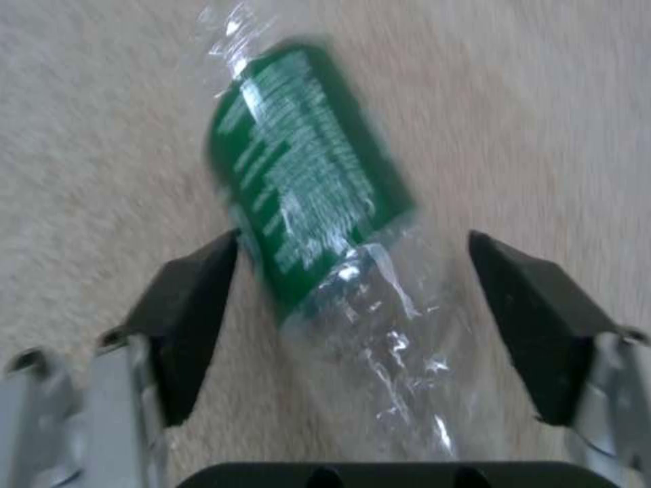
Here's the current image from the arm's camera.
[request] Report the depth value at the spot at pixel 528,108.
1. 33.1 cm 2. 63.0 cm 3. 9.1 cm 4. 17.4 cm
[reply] 4. 17.4 cm
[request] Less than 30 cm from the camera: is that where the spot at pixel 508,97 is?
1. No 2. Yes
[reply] 2. Yes
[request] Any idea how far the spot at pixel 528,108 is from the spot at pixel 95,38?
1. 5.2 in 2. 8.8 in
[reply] 2. 8.8 in
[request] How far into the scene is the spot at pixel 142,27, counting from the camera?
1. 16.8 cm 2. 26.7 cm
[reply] 1. 16.8 cm
